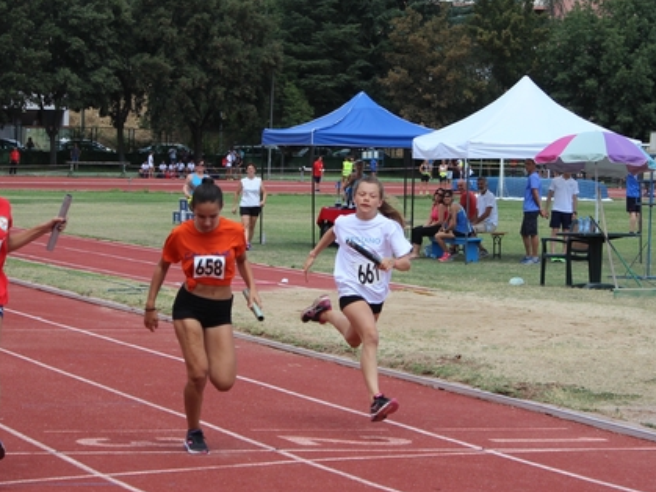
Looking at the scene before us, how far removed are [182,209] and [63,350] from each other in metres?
14.4

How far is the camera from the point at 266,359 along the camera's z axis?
1320cm

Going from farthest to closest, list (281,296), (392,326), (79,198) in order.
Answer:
1. (79,198)
2. (281,296)
3. (392,326)

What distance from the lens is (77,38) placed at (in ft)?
231

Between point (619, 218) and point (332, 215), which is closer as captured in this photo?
point (332, 215)

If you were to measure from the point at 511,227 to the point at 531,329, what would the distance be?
1971cm

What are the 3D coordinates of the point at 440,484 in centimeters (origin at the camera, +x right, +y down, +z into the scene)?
(63, 133, 832)

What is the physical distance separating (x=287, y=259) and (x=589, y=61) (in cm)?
4793

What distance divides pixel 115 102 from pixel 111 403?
6345 cm

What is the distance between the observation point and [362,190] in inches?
409

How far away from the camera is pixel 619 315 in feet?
56.3

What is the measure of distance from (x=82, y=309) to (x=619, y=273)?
9.62 metres

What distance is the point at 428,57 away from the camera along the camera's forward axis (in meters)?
71.8

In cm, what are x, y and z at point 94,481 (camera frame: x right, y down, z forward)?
(-128, 130, 817)

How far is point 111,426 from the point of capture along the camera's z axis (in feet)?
32.2

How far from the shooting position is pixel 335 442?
31.1 feet

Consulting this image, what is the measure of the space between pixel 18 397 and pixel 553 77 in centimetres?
6358

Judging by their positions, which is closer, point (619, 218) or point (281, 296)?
point (281, 296)

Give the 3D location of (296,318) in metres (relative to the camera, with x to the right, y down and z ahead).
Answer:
(-0.34, 0.79, 16.13)

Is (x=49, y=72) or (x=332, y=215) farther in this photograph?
(x=49, y=72)

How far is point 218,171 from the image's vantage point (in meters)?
68.1

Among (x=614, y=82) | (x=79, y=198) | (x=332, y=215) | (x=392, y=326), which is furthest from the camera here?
(x=614, y=82)

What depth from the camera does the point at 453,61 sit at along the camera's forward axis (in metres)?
71.7
